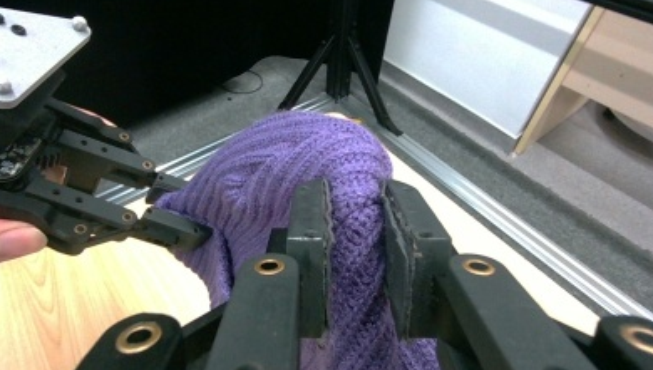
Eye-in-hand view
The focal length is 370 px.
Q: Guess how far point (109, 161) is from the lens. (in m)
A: 0.205
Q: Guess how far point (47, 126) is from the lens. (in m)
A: 0.182
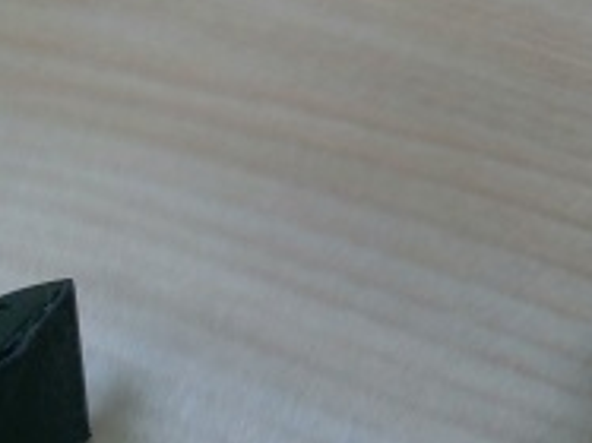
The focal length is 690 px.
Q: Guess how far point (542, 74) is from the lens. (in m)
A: 0.134
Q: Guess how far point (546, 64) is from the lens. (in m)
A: 0.136
